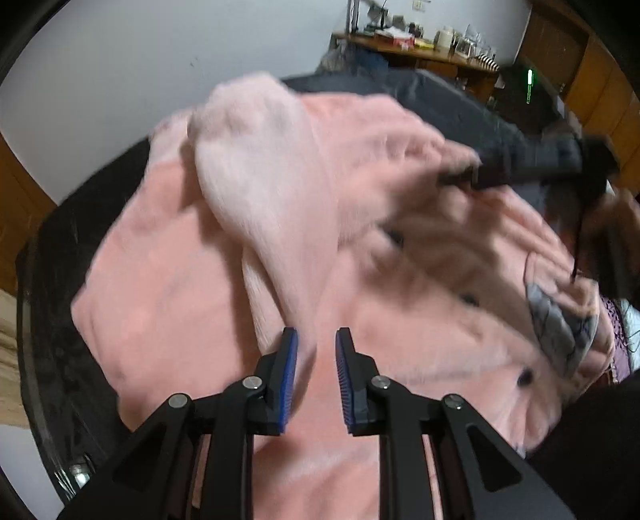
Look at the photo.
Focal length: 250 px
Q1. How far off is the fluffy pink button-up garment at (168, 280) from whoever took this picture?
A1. 5.6 inches

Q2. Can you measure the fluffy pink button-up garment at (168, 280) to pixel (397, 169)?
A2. 7.8 inches

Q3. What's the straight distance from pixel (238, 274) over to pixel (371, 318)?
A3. 3.7 inches

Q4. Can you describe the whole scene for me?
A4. A soft pink garment with dark buttons lies crumpled on a shiny black surface, with two black gripper jaws in front of it. Another dark device is held over the right side. Behind are a pale wall, a cluttered wooden desk and brown wooden panels.

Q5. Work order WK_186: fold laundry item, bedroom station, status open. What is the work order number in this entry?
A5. The work order number is WK_186.

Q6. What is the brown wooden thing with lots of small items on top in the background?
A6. It looks like a wooden desk or dresser with bottles and other clutter on it.

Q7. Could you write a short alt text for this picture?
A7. A black two-fingered gripper reaches toward a fluffy pink garment lying on a dark cover.

